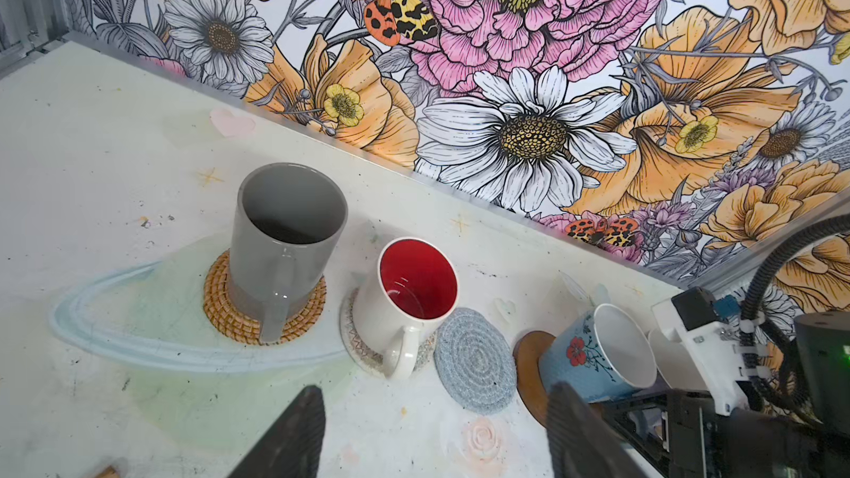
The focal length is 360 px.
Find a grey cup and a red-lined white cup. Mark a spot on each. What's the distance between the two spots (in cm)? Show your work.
Grey cup: pixel (293, 208), depth ~ 32.3 cm
Red-lined white cup: pixel (427, 294), depth ~ 38.6 cm
Offset across the image ~ 14.8 cm
Depth offset = 38.6 - 32.3 = 6.3 cm
Total distance = sqrt(offset across the image**2 + depth offset**2) = sqrt(14.8**2 + 6.3**2) = 16.1 cm
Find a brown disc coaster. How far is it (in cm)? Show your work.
Location: (530, 347)
Edge pixels: (527, 409), (535, 331)
Size in pixels = sqrt((535 - 527)**2 + (409 - 331)**2) = 78 px
True size ~ 9.0 cm
Depth = focal length * true size / size in pixels = 360 * 9.0 / 78 = 41.5 cm
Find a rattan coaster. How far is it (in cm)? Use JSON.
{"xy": [230, 321], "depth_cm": 31.2}
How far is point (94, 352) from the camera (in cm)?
26.0
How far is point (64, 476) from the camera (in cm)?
21.9
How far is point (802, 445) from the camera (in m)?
0.232
